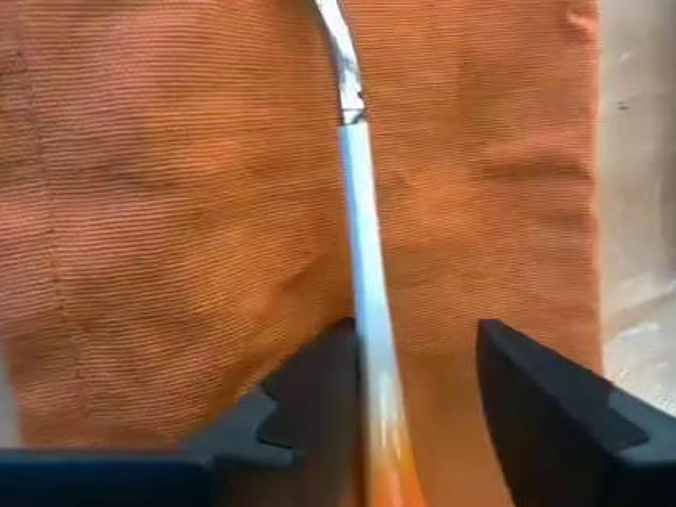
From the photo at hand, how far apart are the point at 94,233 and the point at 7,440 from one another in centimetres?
4.6

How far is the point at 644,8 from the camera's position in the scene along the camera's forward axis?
143 mm

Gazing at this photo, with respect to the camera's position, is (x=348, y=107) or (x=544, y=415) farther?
(x=348, y=107)

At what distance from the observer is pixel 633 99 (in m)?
0.146

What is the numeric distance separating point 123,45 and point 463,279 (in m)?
0.081

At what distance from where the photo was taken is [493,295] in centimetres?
12.0

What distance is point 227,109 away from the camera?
0.091 meters

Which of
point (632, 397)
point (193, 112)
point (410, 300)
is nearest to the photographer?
point (632, 397)

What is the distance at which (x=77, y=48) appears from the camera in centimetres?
8.4

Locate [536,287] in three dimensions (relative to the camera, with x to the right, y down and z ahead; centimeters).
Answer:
(4.8, 0.8, 12.2)

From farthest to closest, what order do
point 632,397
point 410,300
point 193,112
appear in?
point 410,300 → point 193,112 → point 632,397

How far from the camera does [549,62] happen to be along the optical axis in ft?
0.384

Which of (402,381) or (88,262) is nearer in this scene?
(88,262)

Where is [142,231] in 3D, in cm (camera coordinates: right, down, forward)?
(-3.3, -0.4, 8.8)

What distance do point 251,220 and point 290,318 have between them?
0.022 metres

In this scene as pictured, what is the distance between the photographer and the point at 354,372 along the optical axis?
0.100 meters

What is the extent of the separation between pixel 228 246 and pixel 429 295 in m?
0.046

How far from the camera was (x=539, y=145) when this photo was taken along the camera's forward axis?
0.118 metres

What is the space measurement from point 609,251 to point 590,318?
0.035 meters

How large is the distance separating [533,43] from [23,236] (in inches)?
4.35

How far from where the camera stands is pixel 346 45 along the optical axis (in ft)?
0.321

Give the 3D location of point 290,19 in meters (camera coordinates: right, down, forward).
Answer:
(-0.009, -0.044, 0.097)
